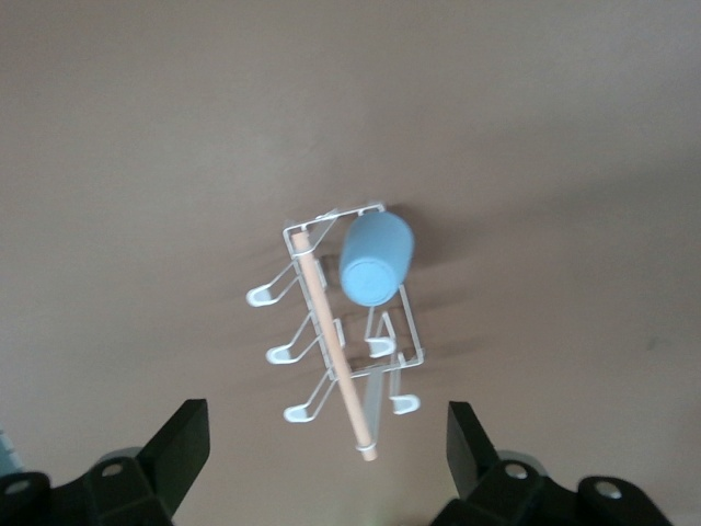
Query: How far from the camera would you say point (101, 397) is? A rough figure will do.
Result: about 68 cm
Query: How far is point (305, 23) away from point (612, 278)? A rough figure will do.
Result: about 49 cm
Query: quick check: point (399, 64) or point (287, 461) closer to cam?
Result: point (399, 64)
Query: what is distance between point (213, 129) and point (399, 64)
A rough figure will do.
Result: about 24 cm
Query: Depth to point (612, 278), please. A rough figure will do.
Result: about 53 cm
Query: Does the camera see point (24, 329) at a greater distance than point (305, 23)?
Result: yes
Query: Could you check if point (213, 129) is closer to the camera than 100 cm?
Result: yes
